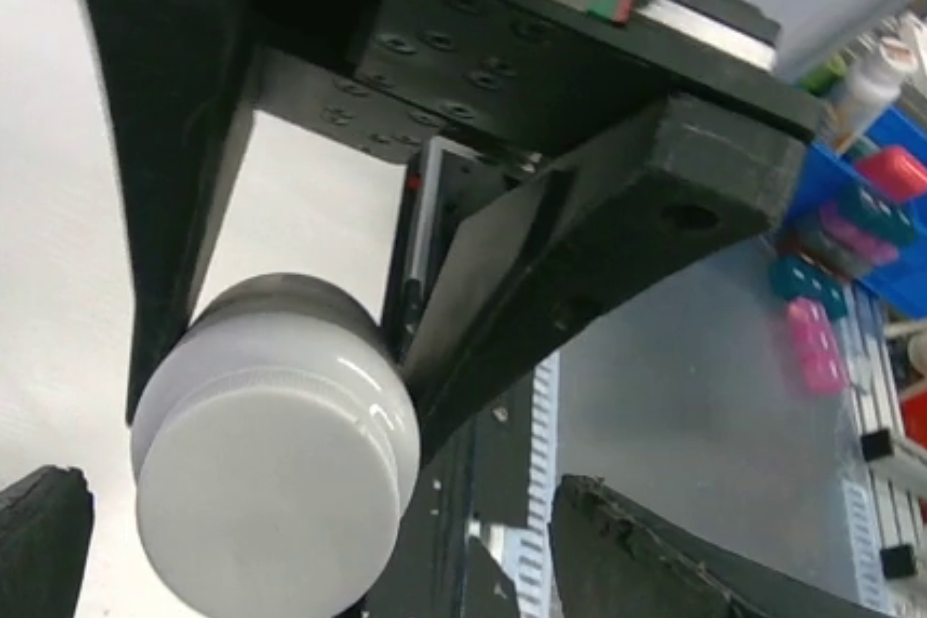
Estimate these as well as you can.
The arm's lateral step to align the jaws with the round container located at (275, 422) is 0.2 inches to the left.
